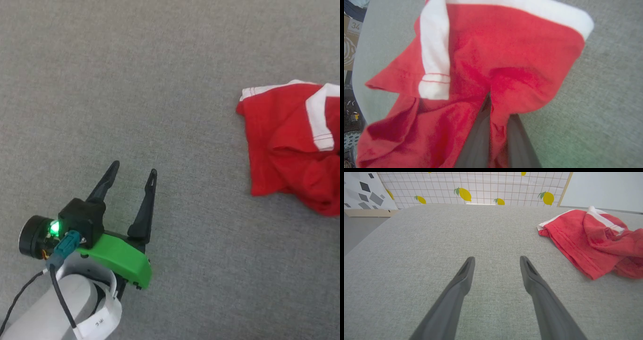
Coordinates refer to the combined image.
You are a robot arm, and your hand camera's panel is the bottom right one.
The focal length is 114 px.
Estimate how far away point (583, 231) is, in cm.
18.1
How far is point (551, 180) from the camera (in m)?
0.719
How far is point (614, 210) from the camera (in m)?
1.019
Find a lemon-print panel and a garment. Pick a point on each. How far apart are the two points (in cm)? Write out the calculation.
Lemon-print panel: pixel (484, 186), depth ≈ 76.8 cm
Garment: pixel (577, 239), depth ≈ 18.3 cm
Difference in the image plane ≈ 46.7 cm
Depth difference = 76.8 - 18.3 = 58.5 cm
Distance = sqrt(difference in the image plane^2 + depth difference^2) = sqrt(46.7^2 + 58.5^2) = 74.9 cm
